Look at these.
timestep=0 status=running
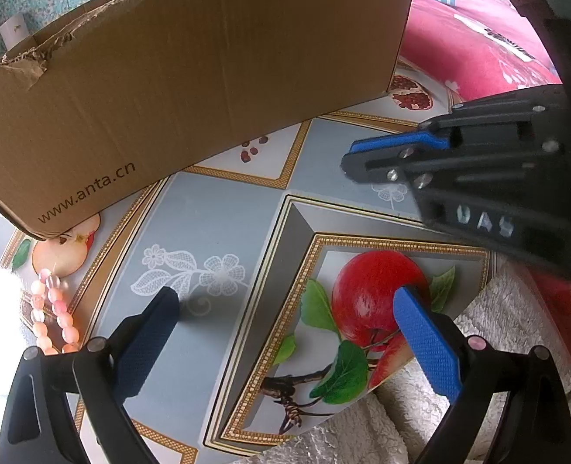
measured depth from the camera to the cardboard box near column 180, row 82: 10.8 cm
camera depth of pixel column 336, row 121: 17.8 cm
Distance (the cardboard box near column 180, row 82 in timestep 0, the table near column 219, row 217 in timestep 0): 7.3 cm
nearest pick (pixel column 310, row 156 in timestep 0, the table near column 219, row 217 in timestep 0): the table near column 219, row 217 in timestep 0
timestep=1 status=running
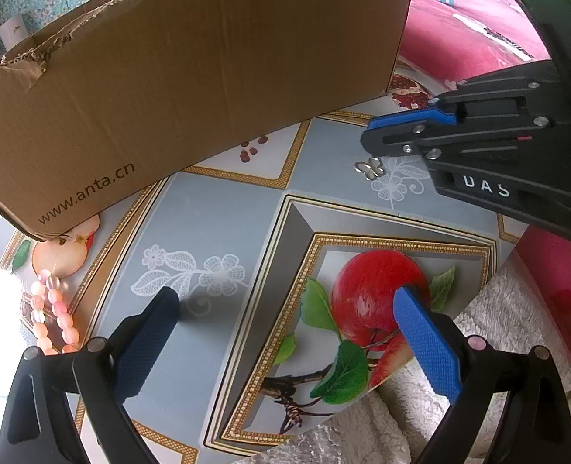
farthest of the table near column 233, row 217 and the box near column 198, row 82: the table
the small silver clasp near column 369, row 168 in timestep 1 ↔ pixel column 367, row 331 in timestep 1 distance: 9.6 cm
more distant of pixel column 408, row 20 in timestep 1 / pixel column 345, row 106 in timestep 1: pixel column 408, row 20 in timestep 1
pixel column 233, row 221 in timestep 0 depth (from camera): 13.8 cm
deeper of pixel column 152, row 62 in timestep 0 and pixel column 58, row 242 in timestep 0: pixel column 58, row 242 in timestep 0
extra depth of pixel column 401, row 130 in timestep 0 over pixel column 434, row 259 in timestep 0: 5.0 cm
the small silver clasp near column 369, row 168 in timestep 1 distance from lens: 15.5 cm
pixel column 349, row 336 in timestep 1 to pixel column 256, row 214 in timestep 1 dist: 7.7 cm
